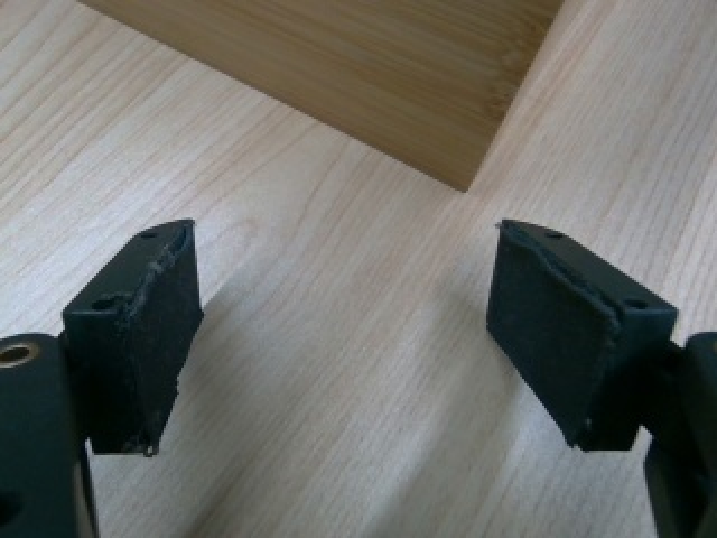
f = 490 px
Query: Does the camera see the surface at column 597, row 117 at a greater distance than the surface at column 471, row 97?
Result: Yep.
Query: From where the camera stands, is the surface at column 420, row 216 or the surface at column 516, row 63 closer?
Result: The surface at column 516, row 63 is nearer.
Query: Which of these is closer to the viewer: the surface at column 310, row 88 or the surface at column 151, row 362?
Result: It looks like the surface at column 151, row 362 is nearer.
